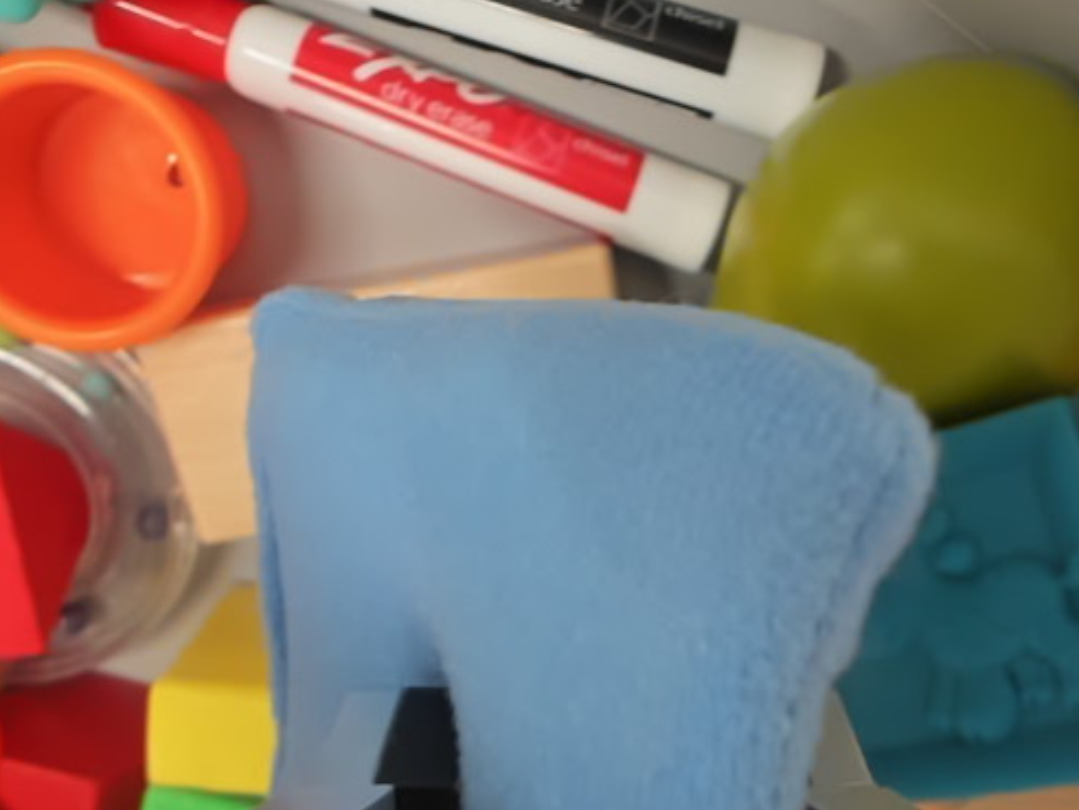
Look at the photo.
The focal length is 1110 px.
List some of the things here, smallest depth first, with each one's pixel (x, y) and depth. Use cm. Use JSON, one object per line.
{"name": "yellow block", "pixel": [211, 725], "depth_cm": 21.0}
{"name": "wooden block", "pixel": [198, 376], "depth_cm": 21.1}

